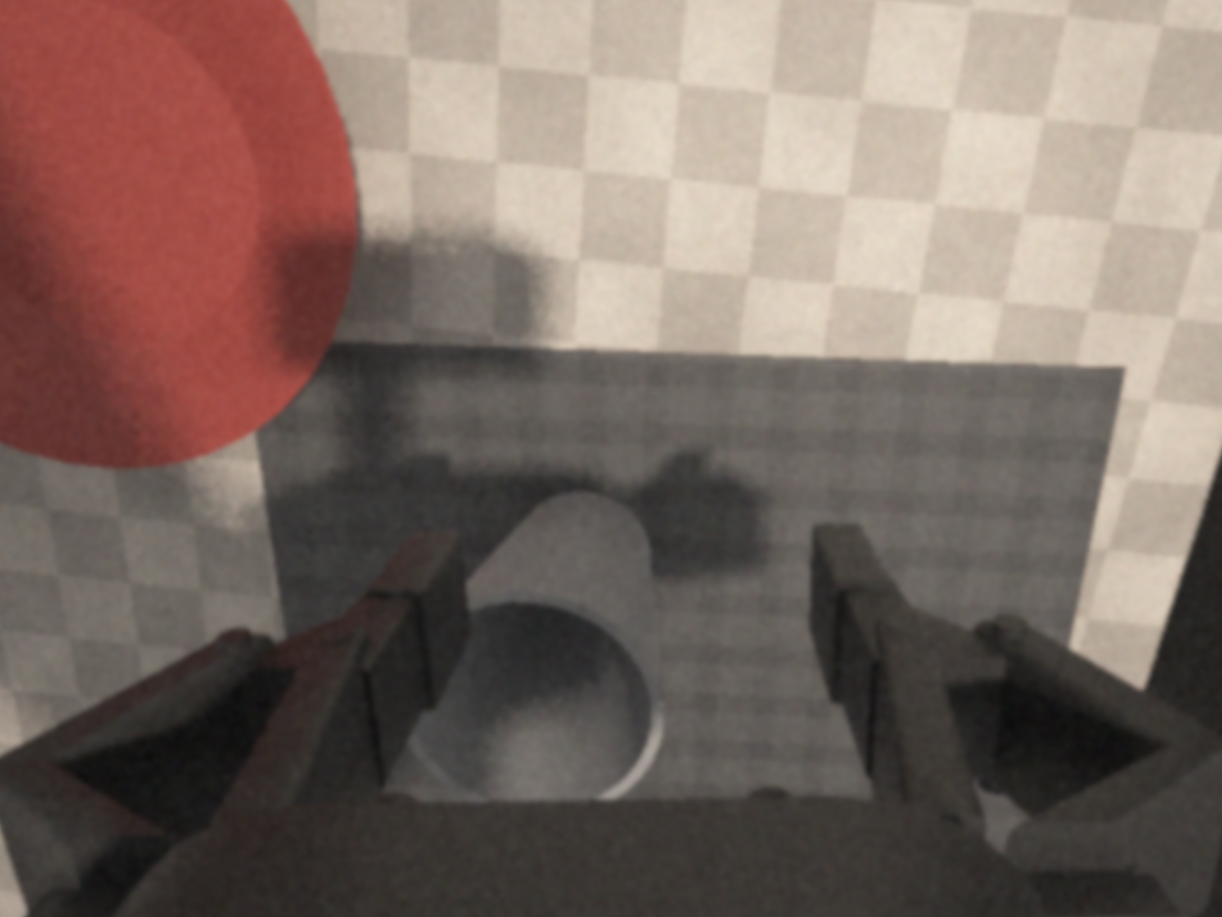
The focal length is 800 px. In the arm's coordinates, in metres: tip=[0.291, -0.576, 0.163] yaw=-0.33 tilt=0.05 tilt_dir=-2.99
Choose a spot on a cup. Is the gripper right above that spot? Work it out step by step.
Cup: pixel (554, 667)
Spot straight below the gripper: (671, 402)
Gap right in the picture ≈ -0.040 m
Gap up in the picture ≈ -0.083 m
Picture right, in the arm's axes = (cos(yaw), sin(yaw)) = (cos(-0.33), sin(-0.33)) = (0.946, -0.324)
Picture up, in the arm's axes = (-sin(yaw), cos(yaw)) = (0.324, 0.946)
Move = gap right × picture right + gap up × picture up = -0.040 × (0.946, -0.324) + (-0.083) × (0.324, 0.946) = (-0.065, -0.066) m
Goal = tip + move = (0.291, -0.576) + (-0.065, -0.066) = (0.226, -0.642) m
Length of the move = √((-0.065)² + (-0.066)²) = 0.093 m
Lined up (within 0.02 m)? 0.093 ≥ 0.02, so no
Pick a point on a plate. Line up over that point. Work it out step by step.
Plate: pixel (50, 139)
Spot straight below the gripper: (671, 402)
Gap right in the picture ≈ -0.196 m
Gap up in the picture ≈ 0.089 m
Picture right, in the arm's axes = (cos(yaw), sin(yaw)) = (cos(-0.33), sin(-0.33)) = (0.946, -0.324)
Picture up, in the arm's axes = (-sin(yaw), cos(yaw)) = (0.324, 0.946)
Move = gap right × picture right + gap up × picture up = -0.196 × (0.946, -0.324) + 0.089 × (0.324, 0.946) = (-0.157, 0.148) m
Goal = tip + move = (0.291, -0.576) + (-0.157, 0.148) = (0.134, -0.428) m
Length of the move = √((-0.157)² + 0.148²) = 0.216 m
Lined up to begin with (within 0.02 m)? 0.216 ≥ 0.02, so no
